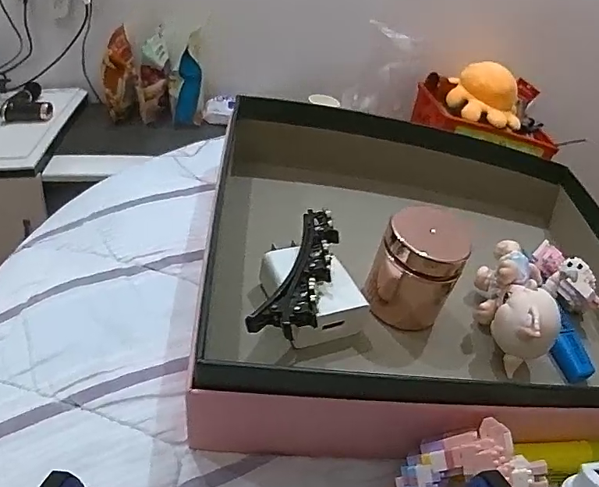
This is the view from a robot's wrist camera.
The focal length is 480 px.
[request] Find the depth of the surface at (441,442).
1) 0.174 m 2) 0.300 m 3) 0.519 m
[reply] 1) 0.174 m
[request] From where this photo was taken, how far away is the surface at (295,122)?
1) 0.687 m 2) 0.247 m 3) 0.488 m 4) 0.347 m
[reply] 4) 0.347 m
[request] Tell me the distance between the camera and the surface at (101,478).
1) 0.165 m 2) 0.264 m
[reply] 1) 0.165 m
[request] Does the camera see the surface at (412,444) from a shorter distance than the surface at (321,76)?
1) Yes 2) No
[reply] 1) Yes
[request] between the surface at (255,1) and the surface at (544,331) which is further from camera
1) the surface at (255,1) 2) the surface at (544,331)
[reply] 1) the surface at (255,1)
[request] Say how far the surface at (321,76) is from the surface at (295,122).
1) 0.895 m 2) 1.800 m
[reply] 1) 0.895 m
[request] The surface at (441,442) from the surface at (544,331), distance?
1) 0.095 m 2) 0.048 m
[reply] 1) 0.095 m
